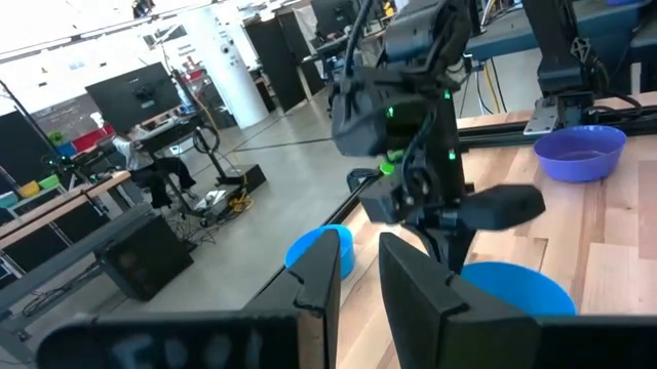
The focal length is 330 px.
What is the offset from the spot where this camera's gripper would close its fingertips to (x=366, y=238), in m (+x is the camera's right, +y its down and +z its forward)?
(0.053, 0.072, 0.485)

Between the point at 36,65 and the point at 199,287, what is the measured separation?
11.388ft

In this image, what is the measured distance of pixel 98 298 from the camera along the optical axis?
8.762ft

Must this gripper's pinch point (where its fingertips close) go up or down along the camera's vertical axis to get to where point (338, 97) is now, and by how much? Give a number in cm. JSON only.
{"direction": "up", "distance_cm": 9.6}

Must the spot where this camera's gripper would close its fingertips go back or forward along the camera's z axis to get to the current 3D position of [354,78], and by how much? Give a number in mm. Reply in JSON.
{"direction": "forward", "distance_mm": 161}

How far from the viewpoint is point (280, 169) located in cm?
378.5

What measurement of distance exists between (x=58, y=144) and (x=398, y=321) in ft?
13.27

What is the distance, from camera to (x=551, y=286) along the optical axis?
308 millimetres

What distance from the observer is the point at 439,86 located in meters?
0.31

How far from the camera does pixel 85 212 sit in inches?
103.87

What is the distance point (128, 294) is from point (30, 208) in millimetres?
1033

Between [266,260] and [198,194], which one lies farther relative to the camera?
[198,194]

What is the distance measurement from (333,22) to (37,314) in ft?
12.67

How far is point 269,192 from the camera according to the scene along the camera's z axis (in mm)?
3362

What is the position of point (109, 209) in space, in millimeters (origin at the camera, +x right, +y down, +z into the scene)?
(-1922, 192, 2852)

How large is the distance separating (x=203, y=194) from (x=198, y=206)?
317mm

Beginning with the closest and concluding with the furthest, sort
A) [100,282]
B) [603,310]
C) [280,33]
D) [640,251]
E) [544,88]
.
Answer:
[603,310] → [640,251] → [544,88] → [100,282] → [280,33]

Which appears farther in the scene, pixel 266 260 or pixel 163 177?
pixel 163 177

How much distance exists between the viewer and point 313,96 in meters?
5.53

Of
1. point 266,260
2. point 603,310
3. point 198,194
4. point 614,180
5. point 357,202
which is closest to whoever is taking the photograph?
point 603,310

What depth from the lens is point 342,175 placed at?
299.2cm

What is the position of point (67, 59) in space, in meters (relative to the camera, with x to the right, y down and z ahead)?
(-3.145, -1.520, 3.913)

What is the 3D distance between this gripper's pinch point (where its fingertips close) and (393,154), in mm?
193

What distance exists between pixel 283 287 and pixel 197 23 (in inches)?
214.88

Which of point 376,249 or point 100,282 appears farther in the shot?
point 100,282

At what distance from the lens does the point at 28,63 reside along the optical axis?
3.66m

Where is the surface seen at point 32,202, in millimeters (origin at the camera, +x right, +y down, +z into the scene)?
(-2311, 116, 2541)
